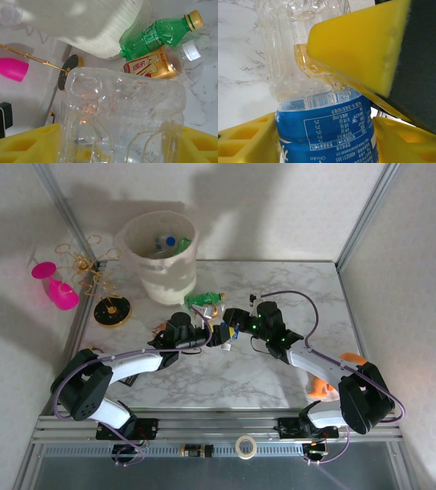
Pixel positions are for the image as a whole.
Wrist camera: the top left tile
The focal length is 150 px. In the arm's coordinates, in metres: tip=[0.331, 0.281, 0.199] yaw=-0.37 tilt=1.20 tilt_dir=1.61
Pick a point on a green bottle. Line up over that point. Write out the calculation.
Green bottle: pixel (157, 36)
Spot straight below the gripper: (210, 153)
Error right in the picture ≈ -0.008 m
Error up in the picture ≈ 0.183 m
Picture right, in the arm's axes = (cos(yaw), sin(yaw)) = (cos(-0.37), sin(-0.37)) = (0.932, -0.362)
Picture up, in the arm's axes = (-sin(yaw), cos(yaw)) = (0.362, 0.932)
Move = error right × picture right + error up × picture up = -0.008 × (0.932, -0.362) + 0.183 × (0.362, 0.932) = (0.059, 0.173) m
Goal = tip + move = (0.331, 0.281) + (0.059, 0.173) = (0.390, 0.454) m
Distance to move = √(0.059² + 0.173²) = 0.183 m
Lined up already (within 0.02 m)? 0.183 ≥ 0.02, so no
